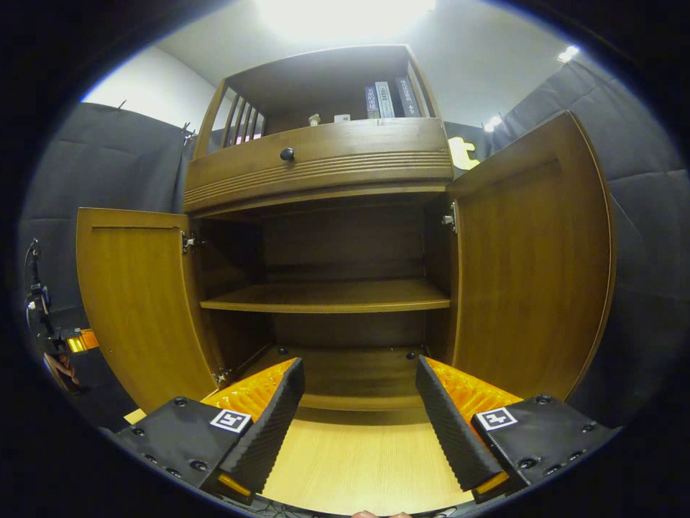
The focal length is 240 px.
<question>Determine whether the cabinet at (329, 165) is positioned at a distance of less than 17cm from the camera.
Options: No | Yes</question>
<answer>No</answer>
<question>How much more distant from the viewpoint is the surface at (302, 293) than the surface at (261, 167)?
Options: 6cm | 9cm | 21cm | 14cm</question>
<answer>14cm</answer>
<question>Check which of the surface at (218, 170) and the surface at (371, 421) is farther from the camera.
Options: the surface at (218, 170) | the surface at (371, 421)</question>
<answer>the surface at (371, 421)</answer>
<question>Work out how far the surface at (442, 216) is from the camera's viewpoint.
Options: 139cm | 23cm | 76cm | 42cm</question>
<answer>42cm</answer>
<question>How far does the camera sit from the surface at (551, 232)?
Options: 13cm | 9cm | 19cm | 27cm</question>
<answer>13cm</answer>
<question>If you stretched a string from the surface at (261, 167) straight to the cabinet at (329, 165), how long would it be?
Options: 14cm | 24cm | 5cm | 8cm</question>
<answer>14cm</answer>
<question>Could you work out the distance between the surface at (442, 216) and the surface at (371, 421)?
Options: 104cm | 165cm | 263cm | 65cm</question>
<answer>65cm</answer>
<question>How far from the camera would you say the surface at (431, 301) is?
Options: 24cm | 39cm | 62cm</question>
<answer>39cm</answer>
